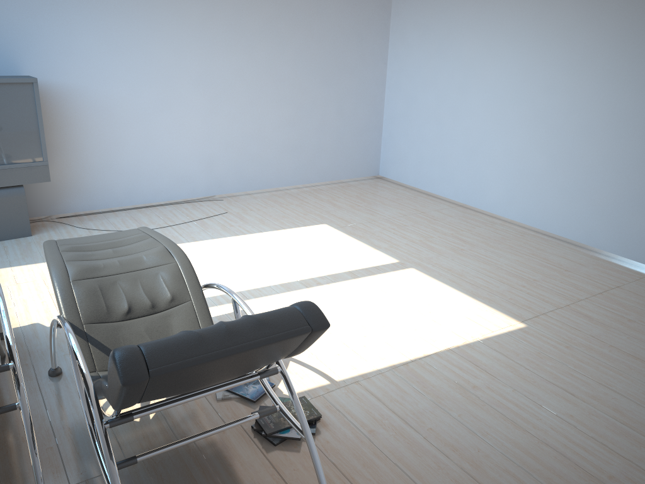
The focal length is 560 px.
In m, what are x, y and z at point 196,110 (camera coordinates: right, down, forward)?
(-1.42, -1.49, 6.33)

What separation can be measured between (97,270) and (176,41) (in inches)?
150

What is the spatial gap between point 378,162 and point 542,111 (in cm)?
272

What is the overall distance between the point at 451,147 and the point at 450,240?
1683 mm

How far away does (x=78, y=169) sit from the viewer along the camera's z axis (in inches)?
229

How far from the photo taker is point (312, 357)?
137 inches

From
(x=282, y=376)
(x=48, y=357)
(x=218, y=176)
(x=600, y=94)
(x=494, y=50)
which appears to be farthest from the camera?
(x=218, y=176)

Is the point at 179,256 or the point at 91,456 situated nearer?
the point at 91,456

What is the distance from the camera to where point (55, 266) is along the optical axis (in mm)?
2899

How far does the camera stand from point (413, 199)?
23.3 ft

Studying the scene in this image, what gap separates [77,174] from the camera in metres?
5.83

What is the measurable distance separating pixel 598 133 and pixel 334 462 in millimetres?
4234

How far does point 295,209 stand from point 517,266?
8.49 ft

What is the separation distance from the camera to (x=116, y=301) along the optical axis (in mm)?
2858

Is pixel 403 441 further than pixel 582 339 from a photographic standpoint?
No

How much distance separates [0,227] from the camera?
16.9ft

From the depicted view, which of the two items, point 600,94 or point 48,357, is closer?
point 48,357

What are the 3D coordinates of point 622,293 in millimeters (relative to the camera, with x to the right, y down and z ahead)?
(2464, 427, 4586)

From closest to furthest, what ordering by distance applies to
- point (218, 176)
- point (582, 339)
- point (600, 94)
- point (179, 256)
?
point (179, 256) < point (582, 339) < point (600, 94) < point (218, 176)

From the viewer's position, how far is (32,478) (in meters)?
2.47

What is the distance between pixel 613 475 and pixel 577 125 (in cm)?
379

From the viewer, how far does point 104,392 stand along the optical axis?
79.9 inches

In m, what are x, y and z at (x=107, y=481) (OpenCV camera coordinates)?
(-0.80, 0.89, 2.07)
